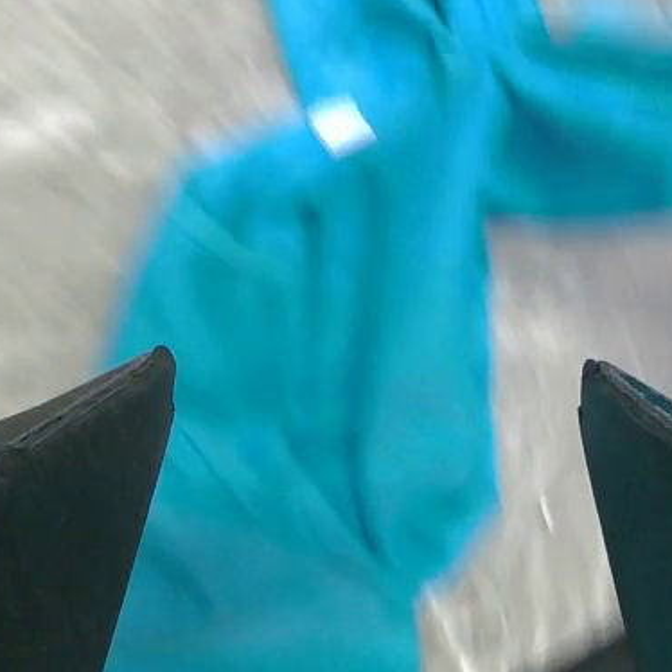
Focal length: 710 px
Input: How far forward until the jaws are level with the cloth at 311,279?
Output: 13.4 cm
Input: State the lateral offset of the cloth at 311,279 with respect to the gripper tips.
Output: left 3.9 cm
